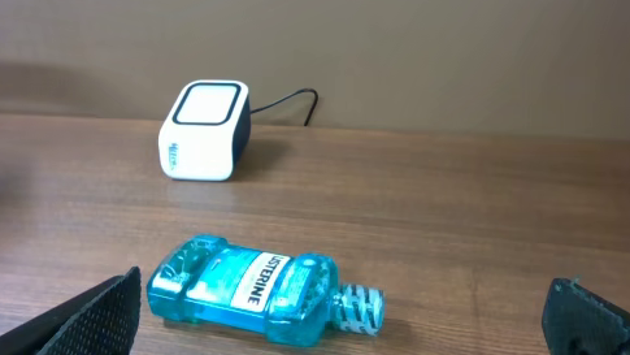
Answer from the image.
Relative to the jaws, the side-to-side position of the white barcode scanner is 15.9 centimeters to the left.
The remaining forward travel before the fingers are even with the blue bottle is 14.3 centimeters.
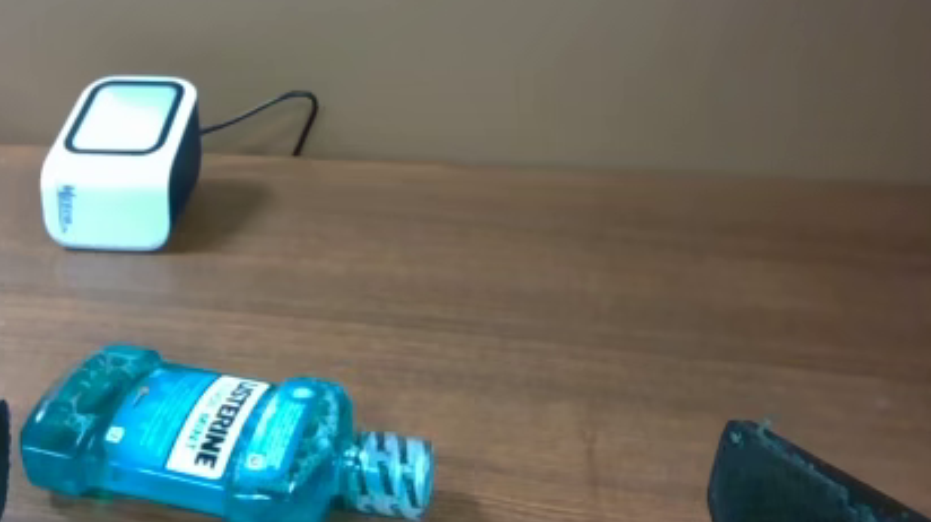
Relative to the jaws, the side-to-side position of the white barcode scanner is 15.9 centimeters to the left.
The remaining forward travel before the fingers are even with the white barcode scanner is 37.3 centimeters.
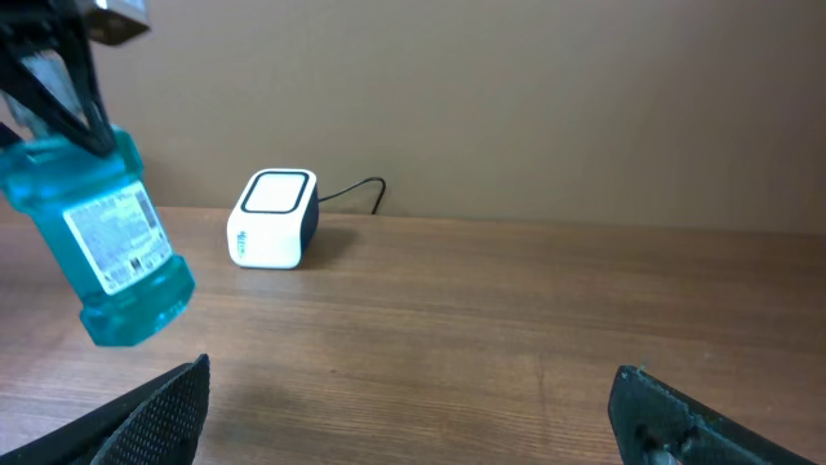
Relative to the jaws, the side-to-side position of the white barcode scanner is 15.9 centimeters to the left.
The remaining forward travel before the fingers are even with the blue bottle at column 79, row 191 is 14.4 centimeters.
